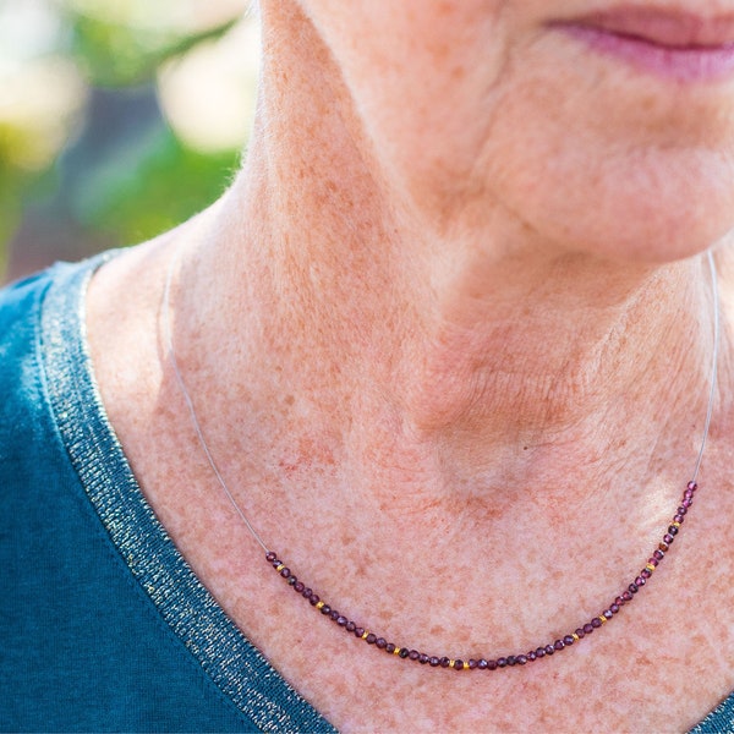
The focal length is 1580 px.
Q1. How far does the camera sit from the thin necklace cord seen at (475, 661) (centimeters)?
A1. 37.5cm.

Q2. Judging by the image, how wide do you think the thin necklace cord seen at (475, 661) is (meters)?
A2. 0.117m.

